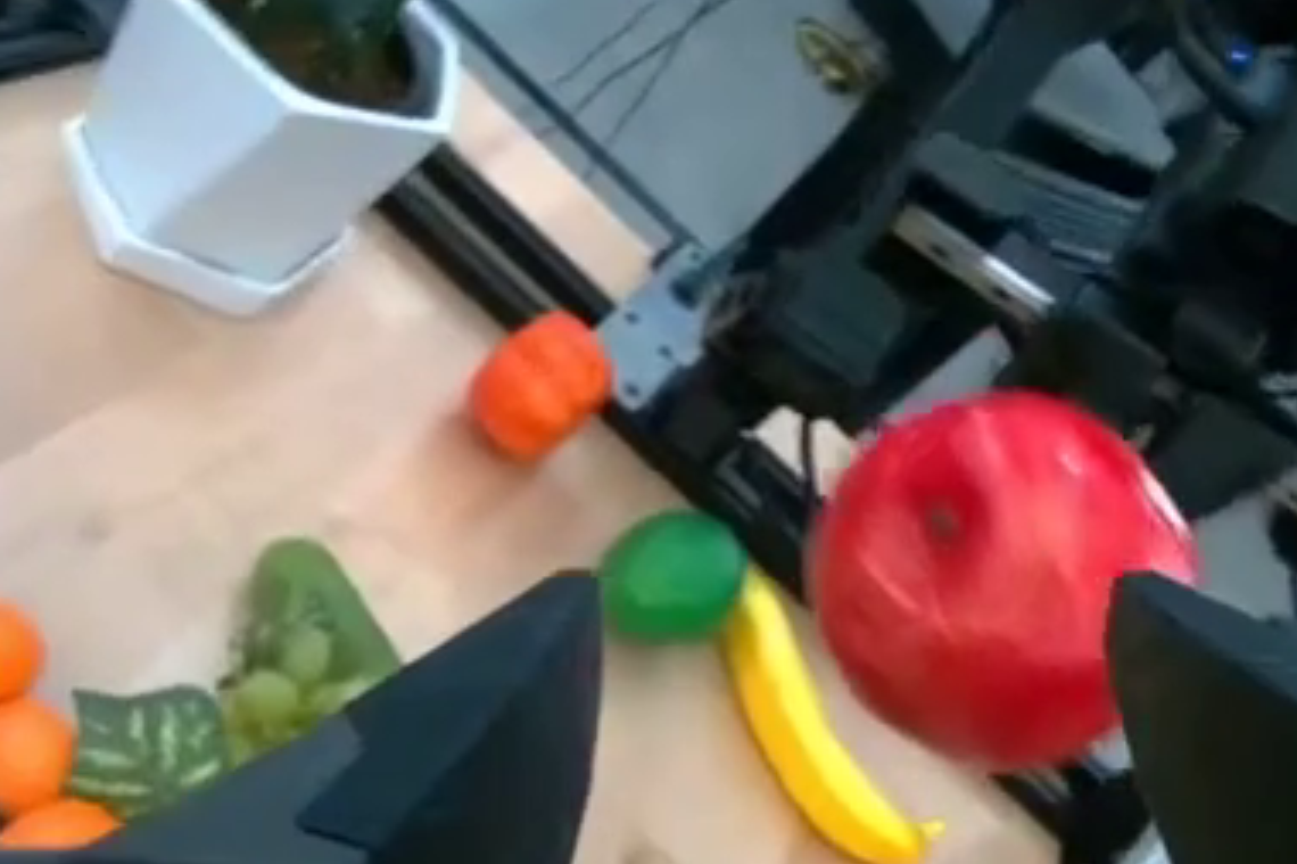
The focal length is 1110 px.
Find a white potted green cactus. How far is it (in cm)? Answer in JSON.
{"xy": [274, 97], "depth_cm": 43.0}
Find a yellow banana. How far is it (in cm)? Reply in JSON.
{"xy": [834, 797], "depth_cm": 56.5}
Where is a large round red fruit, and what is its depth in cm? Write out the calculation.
Pixel: (1001, 507)
Edge pixels: (908, 731), (1078, 412)
Size in the image = sqrt((1078 - 908)^2 + (731 - 412)^2) = 361 px
Physical size: about 7.3 cm
Depth = focal length * physical size / size in the image = 1110 * 7.3 / 361 = 22.4 cm
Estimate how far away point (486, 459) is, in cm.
58.2
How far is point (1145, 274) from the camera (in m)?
0.294
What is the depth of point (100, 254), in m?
0.496
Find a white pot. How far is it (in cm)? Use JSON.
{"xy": [237, 169], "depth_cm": 45.7}
